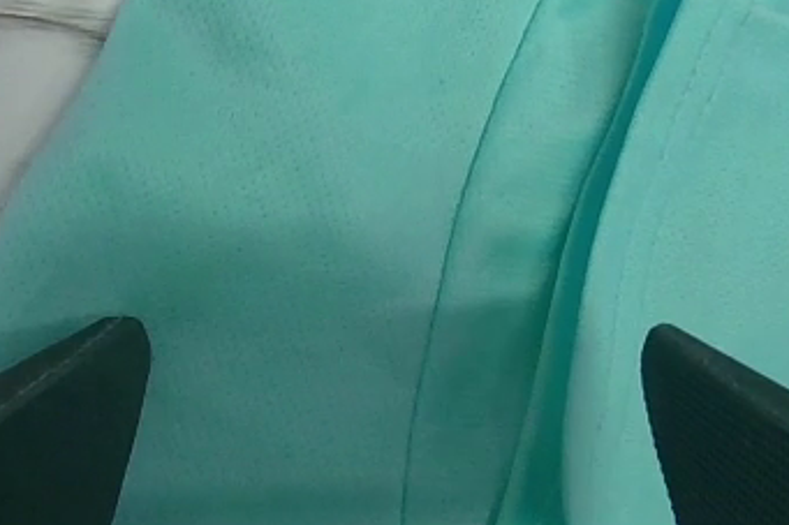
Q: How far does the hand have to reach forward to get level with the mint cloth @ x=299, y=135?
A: 3.0 centimetres
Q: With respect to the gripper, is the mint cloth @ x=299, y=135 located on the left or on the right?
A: left
